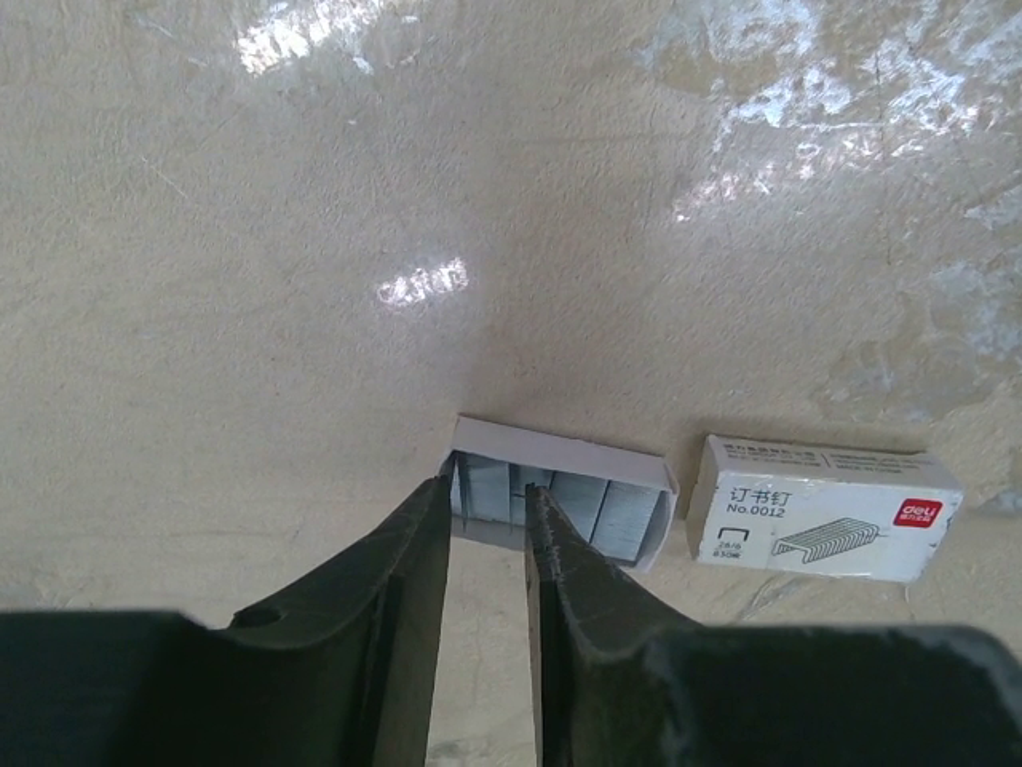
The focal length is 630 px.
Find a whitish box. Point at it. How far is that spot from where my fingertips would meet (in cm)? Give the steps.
Where the fingertips would meet: at (486, 491), depth ≈ 14.8 cm
Whitish box: at (823, 507), depth ≈ 14.1 cm
Ahead = object depth - fingertip depth = 14.1 - 14.8 = -0.7 cm
Right of the fingertips ≈ 7.7 cm
Down from the fingertips ≈ 0.3 cm
Straight-line distance = sqrt(ahead^2 + right^2 + down^2) = sqrt((-0.7)^2 + 7.7^2 + 0.3^2) = 7.7 cm
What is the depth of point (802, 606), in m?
0.183
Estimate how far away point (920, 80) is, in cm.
10.9
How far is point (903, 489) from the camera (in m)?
0.137
